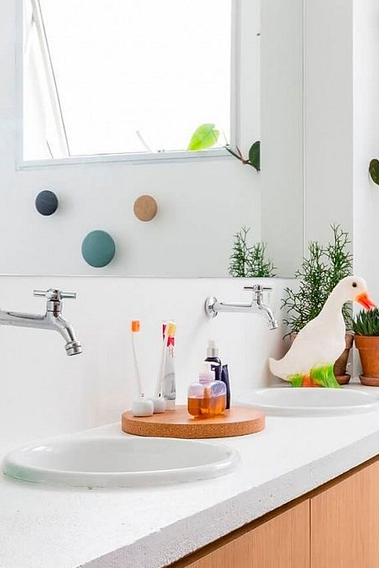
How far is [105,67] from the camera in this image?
2.14 metres

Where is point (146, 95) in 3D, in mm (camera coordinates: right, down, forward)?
(-99, -443, 2258)

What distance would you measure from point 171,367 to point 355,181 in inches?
46.8

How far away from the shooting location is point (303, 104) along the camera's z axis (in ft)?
10.2

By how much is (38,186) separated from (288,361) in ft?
3.62

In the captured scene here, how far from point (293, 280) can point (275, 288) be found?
0.45 feet

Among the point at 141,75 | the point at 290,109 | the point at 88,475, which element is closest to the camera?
the point at 88,475

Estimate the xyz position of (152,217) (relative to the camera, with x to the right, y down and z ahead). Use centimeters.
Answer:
(-8, -16, 226)

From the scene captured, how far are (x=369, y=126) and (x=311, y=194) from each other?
1.09 ft

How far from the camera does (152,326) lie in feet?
7.39

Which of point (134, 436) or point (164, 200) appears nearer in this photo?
point (134, 436)

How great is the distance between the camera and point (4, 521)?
1216 mm

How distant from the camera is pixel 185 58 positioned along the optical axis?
7.94 ft

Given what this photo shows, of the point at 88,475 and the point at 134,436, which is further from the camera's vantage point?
the point at 134,436

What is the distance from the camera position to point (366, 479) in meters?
1.89

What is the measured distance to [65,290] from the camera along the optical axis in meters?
1.97

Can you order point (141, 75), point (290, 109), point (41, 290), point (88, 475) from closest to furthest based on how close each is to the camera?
point (88, 475) < point (41, 290) < point (141, 75) < point (290, 109)

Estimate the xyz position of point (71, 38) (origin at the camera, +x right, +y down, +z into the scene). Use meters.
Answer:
(-0.24, -0.51, 2.00)

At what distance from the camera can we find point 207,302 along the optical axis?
2.47 metres

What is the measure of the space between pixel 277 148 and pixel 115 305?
0.98 meters

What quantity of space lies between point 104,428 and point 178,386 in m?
0.34

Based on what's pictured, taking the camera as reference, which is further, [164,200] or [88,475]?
[164,200]

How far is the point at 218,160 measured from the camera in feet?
8.36
